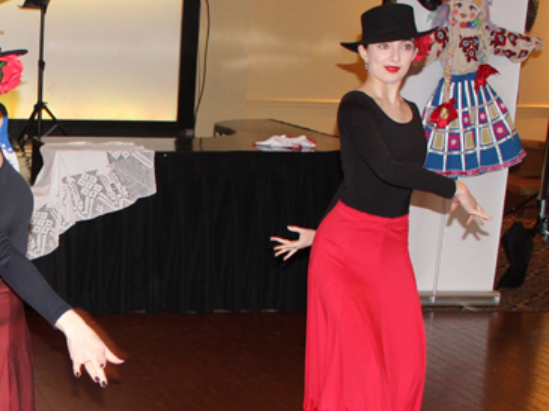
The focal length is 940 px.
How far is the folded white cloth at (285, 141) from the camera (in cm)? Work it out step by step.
Endpoints: (253, 143), (316, 144)
True size ≈ 37.7 cm
Apparent size = sqrt((316 - 253)^2 + (144 - 143)^2) = 63 px
Depth = focal length * true size / apparent size = 940 * 37.7 / 63 = 562.5 cm
